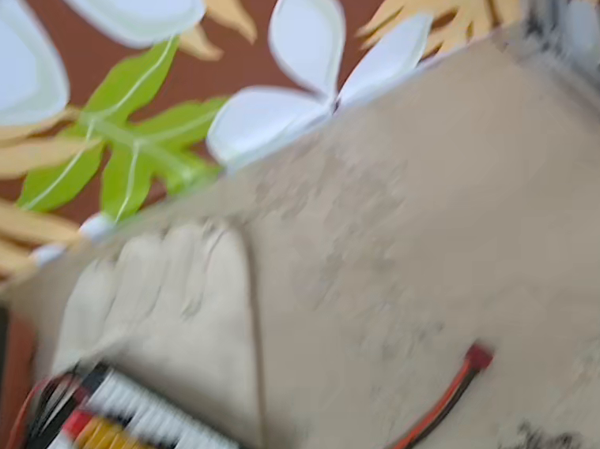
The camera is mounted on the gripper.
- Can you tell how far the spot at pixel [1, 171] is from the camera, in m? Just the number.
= 0.49
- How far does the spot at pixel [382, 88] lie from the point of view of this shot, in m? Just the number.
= 0.51
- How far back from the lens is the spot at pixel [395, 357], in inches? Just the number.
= 13
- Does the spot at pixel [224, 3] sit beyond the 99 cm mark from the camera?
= No
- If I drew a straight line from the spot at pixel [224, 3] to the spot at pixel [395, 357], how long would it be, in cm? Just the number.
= 29
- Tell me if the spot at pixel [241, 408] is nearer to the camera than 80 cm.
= Yes
